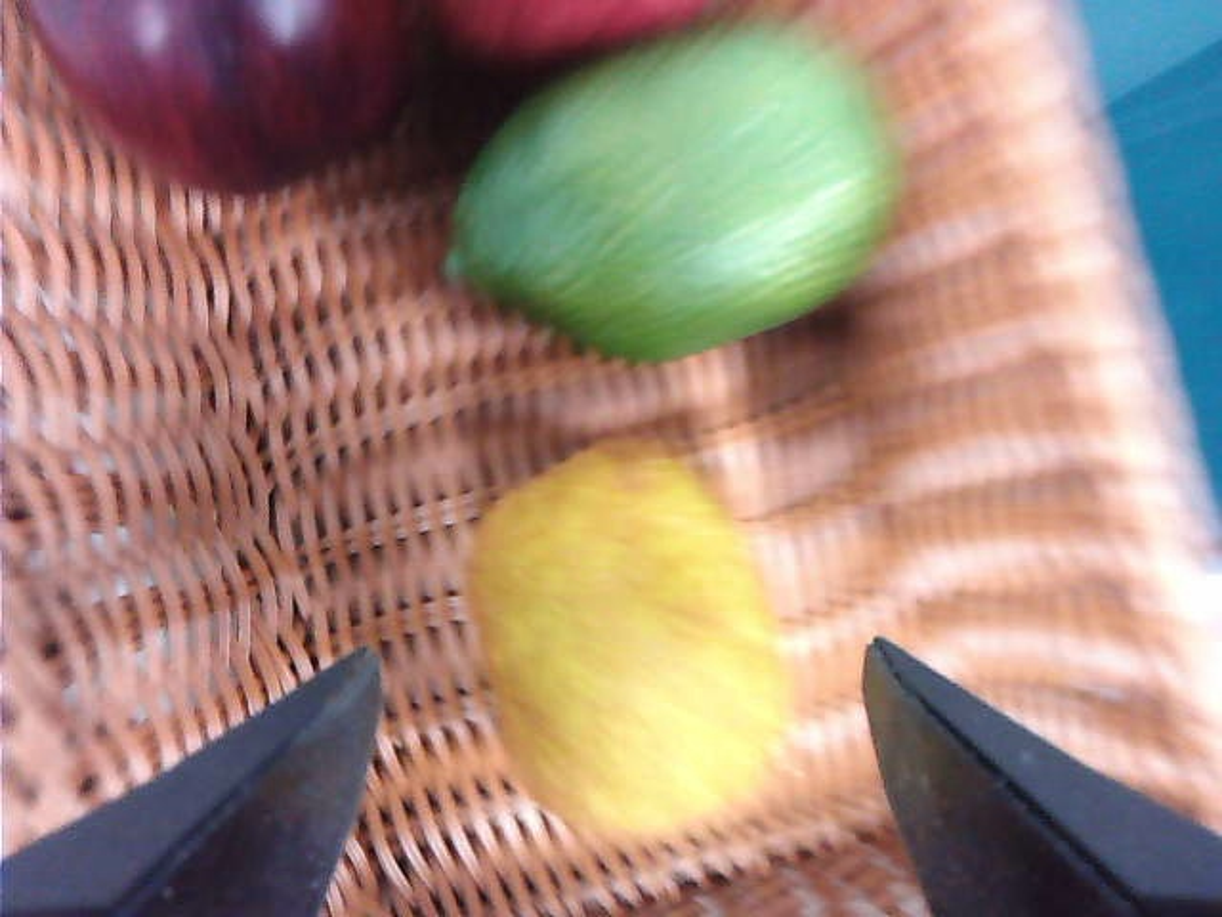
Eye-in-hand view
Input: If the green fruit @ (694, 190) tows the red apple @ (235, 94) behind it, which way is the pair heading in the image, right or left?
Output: right
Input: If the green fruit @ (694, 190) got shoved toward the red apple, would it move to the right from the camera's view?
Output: no
